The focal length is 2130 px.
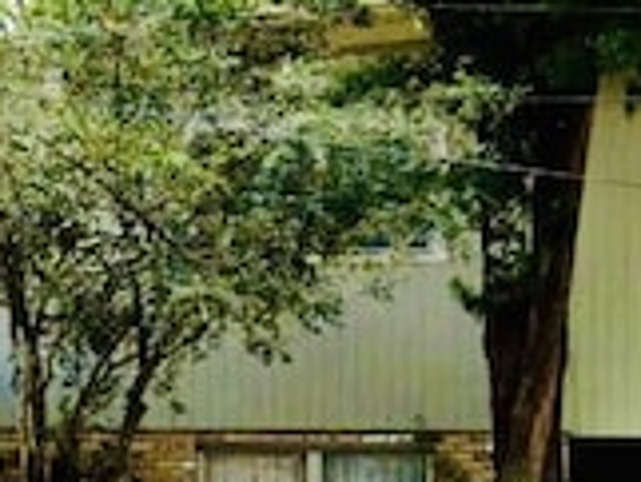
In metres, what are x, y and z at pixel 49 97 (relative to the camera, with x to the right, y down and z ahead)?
(-1.54, -0.81, 11.99)

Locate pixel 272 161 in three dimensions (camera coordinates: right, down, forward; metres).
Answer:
(-0.27, -0.45, 11.93)

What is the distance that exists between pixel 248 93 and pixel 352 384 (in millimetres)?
3195

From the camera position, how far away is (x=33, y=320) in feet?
41.7

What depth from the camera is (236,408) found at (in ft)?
48.5

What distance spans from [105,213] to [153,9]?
1.27 m

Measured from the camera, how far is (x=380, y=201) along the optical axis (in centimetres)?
1222

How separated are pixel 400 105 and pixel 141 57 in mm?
1497

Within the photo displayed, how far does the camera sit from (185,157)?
11543 mm

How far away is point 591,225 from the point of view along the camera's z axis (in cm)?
1467

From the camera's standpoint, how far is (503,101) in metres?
12.4

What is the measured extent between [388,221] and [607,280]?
2.83 m

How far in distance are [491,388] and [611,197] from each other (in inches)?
70.7

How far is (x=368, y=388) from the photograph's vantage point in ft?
48.3

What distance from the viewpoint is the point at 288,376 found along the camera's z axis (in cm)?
1474

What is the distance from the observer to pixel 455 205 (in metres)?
12.7

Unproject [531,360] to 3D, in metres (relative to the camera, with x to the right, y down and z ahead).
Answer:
(1.30, 0.74, 13.30)
